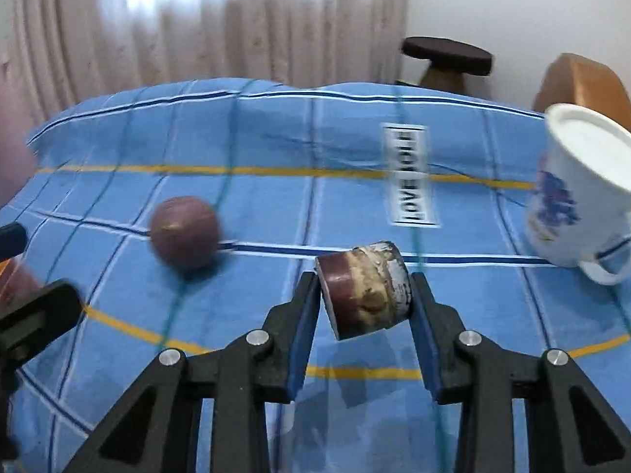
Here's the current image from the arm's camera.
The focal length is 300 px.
Reading the photo right to left like a line of Arabic text, do you come to the white mug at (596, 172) before or after the photo's centre? -> before
To push the white mug off the nearer of the photo's left and right edges, which side of it do I poke, left or right? -> left
